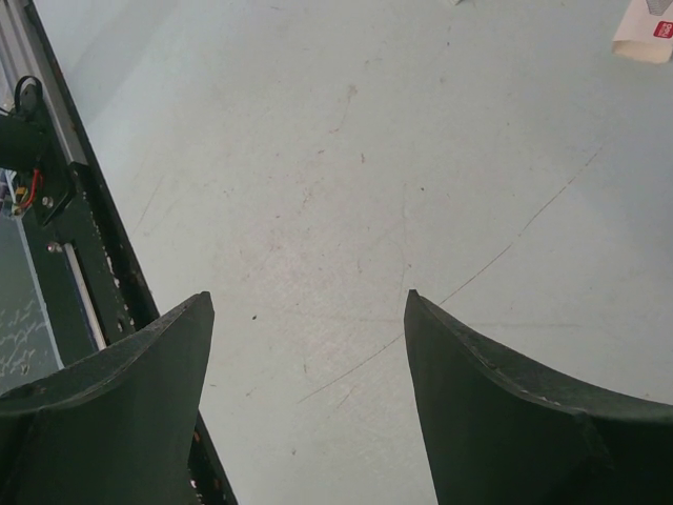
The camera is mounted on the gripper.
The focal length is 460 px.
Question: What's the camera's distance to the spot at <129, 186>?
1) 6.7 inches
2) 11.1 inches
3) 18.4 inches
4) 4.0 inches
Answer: 3

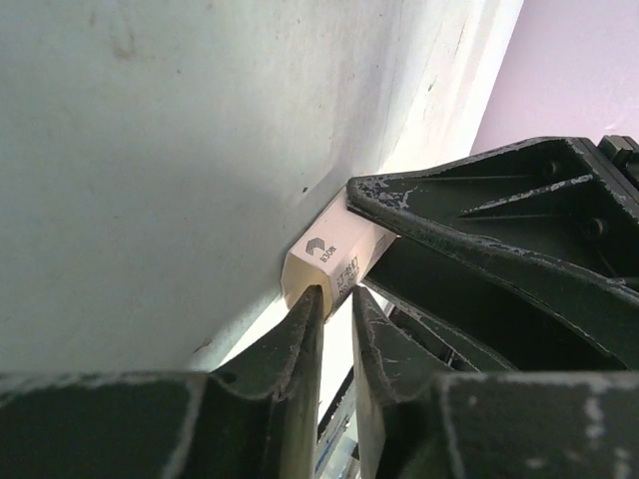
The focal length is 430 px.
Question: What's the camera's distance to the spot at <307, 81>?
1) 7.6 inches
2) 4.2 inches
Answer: 2

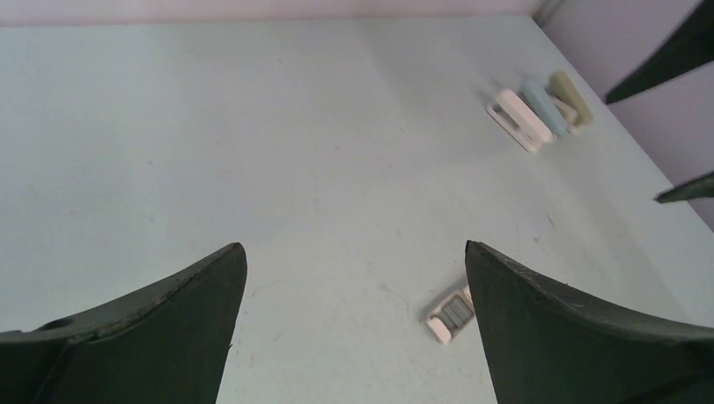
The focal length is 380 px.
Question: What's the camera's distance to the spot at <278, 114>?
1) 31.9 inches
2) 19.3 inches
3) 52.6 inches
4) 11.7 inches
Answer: 2

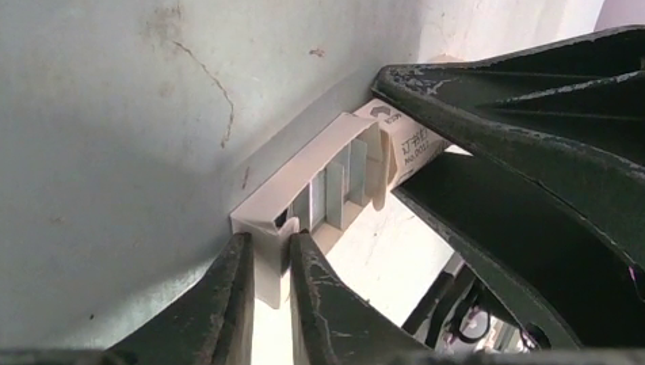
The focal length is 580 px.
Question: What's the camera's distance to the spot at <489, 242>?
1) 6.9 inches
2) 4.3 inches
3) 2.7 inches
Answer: 1

